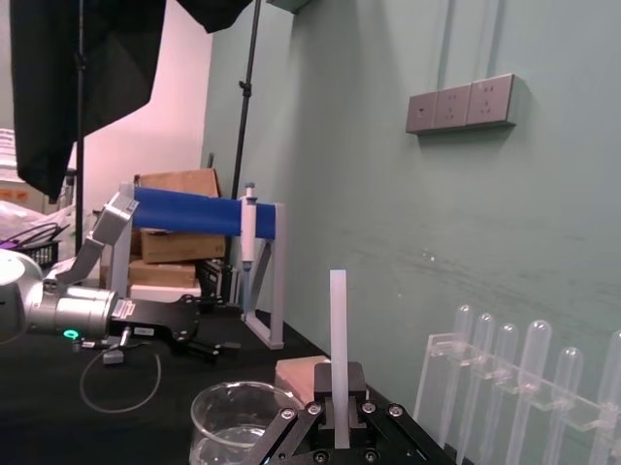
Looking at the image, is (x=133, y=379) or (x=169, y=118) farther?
(x=169, y=118)

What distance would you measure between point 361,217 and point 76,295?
31.29 inches

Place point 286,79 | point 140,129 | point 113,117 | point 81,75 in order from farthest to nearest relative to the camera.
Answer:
point 140,129
point 286,79
point 113,117
point 81,75

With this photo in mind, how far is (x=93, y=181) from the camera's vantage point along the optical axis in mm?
2316

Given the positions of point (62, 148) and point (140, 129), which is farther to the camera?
point (140, 129)

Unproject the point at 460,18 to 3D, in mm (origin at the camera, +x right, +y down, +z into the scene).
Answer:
(324, -488, 839)

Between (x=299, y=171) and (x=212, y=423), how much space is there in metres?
1.179

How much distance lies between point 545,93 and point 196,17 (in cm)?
107.3

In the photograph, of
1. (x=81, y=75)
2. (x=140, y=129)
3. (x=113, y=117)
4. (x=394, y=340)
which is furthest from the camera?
(x=140, y=129)

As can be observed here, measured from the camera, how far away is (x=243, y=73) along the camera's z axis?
6.717 feet

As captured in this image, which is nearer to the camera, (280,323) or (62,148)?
(280,323)

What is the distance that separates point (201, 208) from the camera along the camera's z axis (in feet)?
2.198

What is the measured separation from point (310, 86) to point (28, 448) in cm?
129.2

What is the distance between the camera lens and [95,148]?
2.297m

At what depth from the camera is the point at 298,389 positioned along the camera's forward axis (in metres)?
0.491

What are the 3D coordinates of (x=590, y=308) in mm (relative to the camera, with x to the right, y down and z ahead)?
(435, 110, 596)

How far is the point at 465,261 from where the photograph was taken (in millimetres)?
797

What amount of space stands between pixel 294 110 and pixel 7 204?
42.41 inches

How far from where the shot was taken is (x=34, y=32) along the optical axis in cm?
100.2

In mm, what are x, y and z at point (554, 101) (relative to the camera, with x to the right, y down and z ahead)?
(418, -240, 659)

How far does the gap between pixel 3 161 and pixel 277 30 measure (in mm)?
1512

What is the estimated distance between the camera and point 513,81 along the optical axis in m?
0.704

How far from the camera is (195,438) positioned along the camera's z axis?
0.282m
